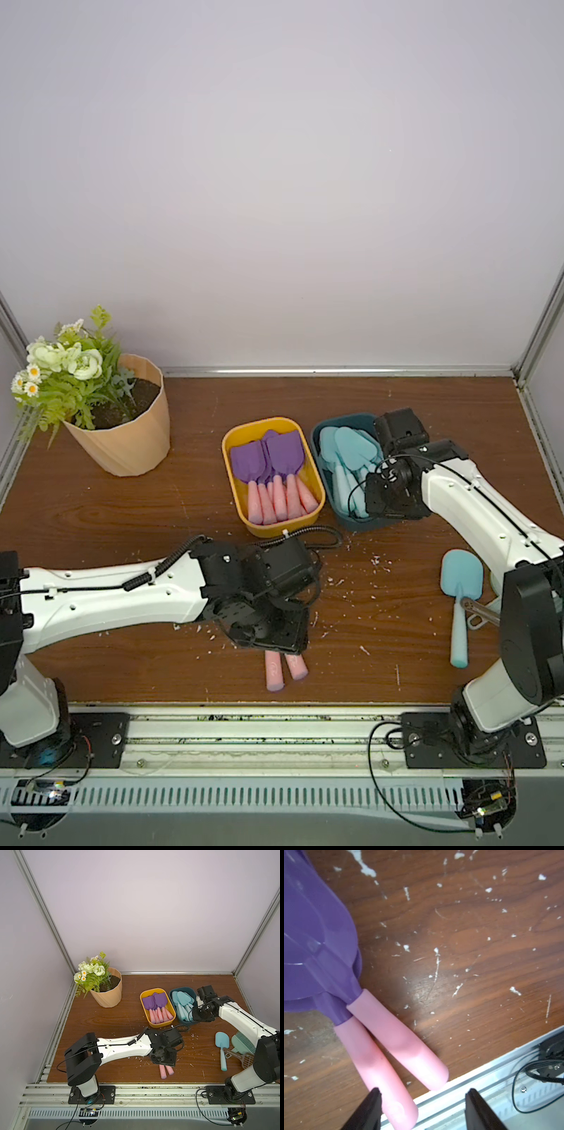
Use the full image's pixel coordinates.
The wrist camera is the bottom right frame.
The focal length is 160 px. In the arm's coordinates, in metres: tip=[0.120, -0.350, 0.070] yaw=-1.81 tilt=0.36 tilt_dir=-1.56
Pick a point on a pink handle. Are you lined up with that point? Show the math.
Pink handle: at (373, 1063)
Spot straight below the gripper: (409, 1054)
Gap right in the picture ≈ -0.027 m
Gap up in the picture ≈ -0.003 m
Picture right, in the arm's axes = (cos(yaw), sin(yaw)) = (cos(-1.81), sin(-1.81)) = (-0.237, -0.972)
Picture up, in the arm's axes = (-sin(yaw), cos(yaw)) = (0.972, -0.237)
Move = gap right × picture right + gap up × picture up = -0.027 × (-0.237, -0.972) + (-0.003) × (0.972, -0.237) = (0.003, 0.027) m
Target = tip + move = (0.120, -0.350) + (0.003, 0.027) = (0.123, -0.323) m
Distance to move = √(0.003² + 0.027²) = 0.027 m
Lined up (within 0.02 m)? 0.027 ≥ 0.02, so no
